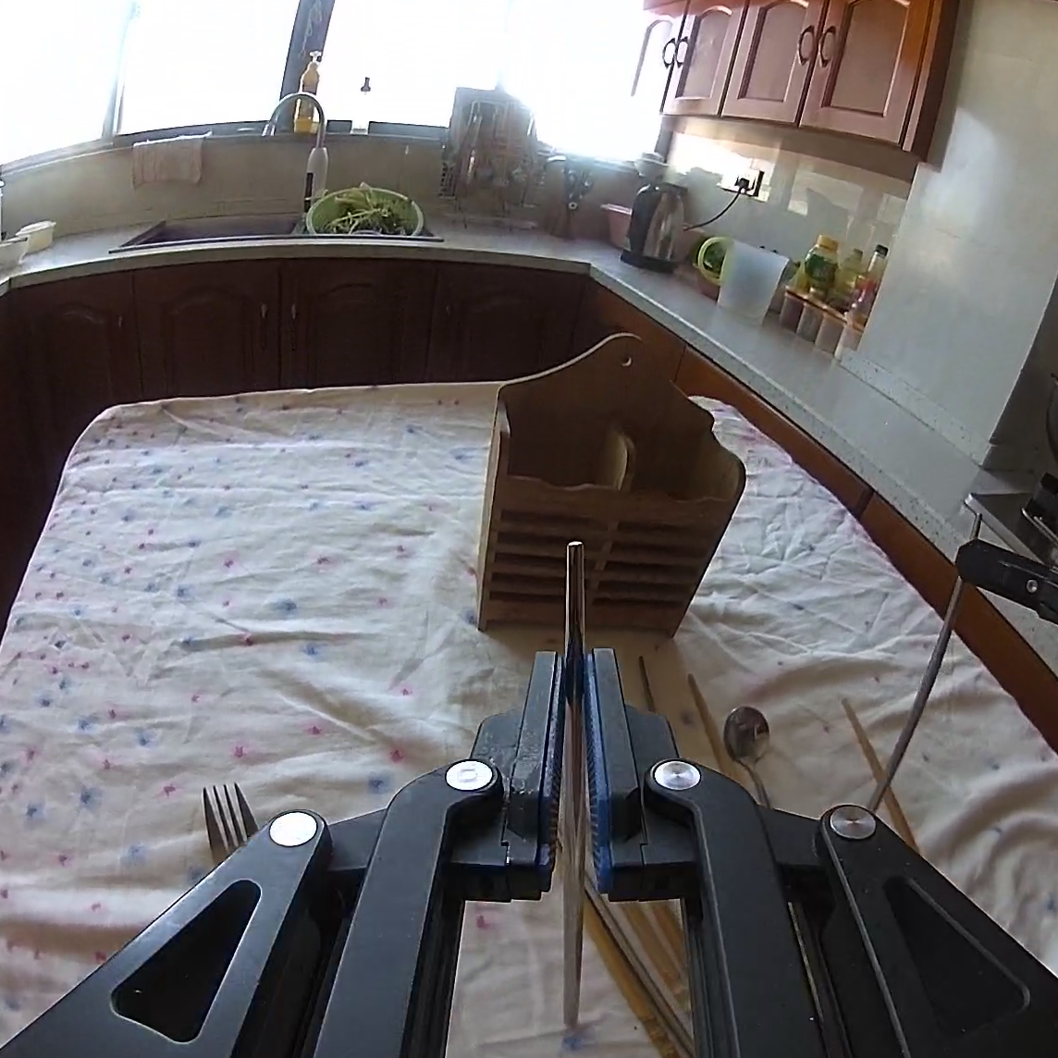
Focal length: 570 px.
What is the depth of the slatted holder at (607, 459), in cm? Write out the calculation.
True size: about 19.0 cm
Edge pixels: (608, 627), (617, 335)
Size in pixels = sqrt((617 - 608)^2 + (627 - 335)^2) = 292 px
Distance = focal length * true size / size in pixels = 570 * 19.0 / 292 = 37.1 cm
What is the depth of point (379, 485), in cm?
46.5
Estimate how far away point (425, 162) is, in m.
1.415
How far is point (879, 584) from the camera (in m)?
0.496
